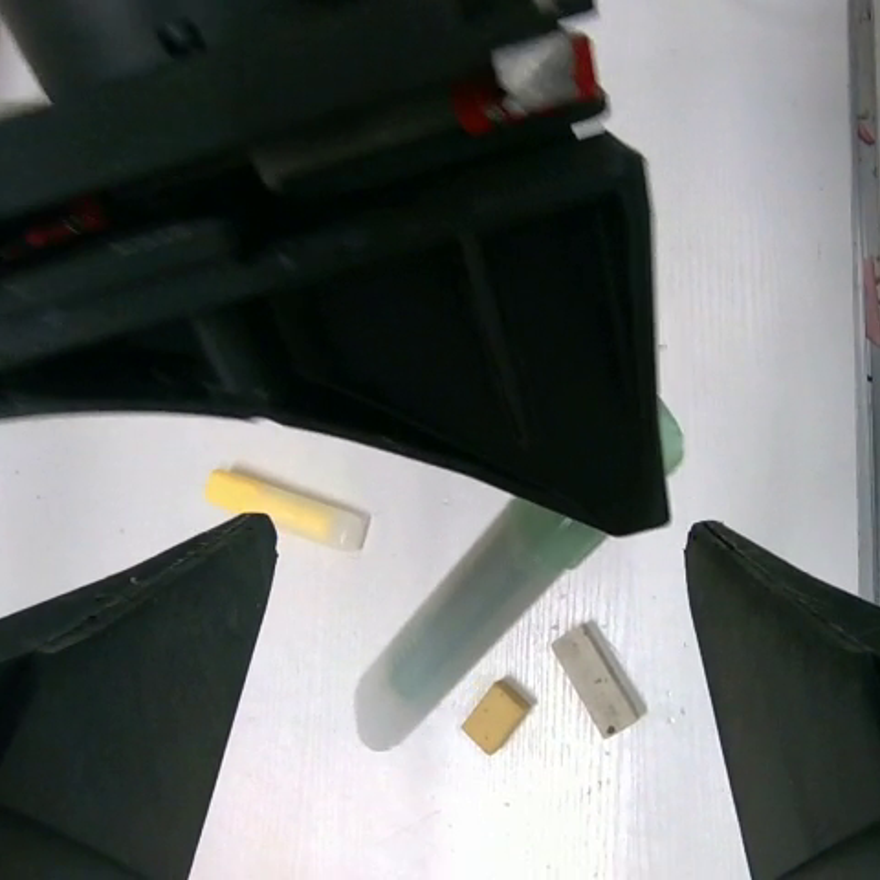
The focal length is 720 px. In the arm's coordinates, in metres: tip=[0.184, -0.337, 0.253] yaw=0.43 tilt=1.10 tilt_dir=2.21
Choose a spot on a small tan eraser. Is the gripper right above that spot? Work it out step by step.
Small tan eraser: at (503, 706)
Going straight down, the gripper lands at: (505, 536)
Gap right in the picture ≈ -0.087 m
Gap up in the picture ≈ -0.075 m
Picture right, in the arm's axes = (cos(yaw), sin(yaw)) = (cos(0.43), sin(0.43)) = (0.909, 0.417)
Picture up, in the arm's axes = (-sin(yaw), cos(yaw)) = (-0.417, 0.909)
Move = gap right × picture right + gap up × picture up = -0.087 × (0.909, 0.417) + (-0.075) × (-0.417, 0.909) = (-0.048, -0.104) m
New position = tip + move = (0.184, -0.337) + (-0.048, -0.104) = (0.136, -0.441) m
Length of the move = √((-0.048)² + (-0.104)²) = 0.115 m
Lined up (within 0.02 m)? 0.115 ≥ 0.02, so no
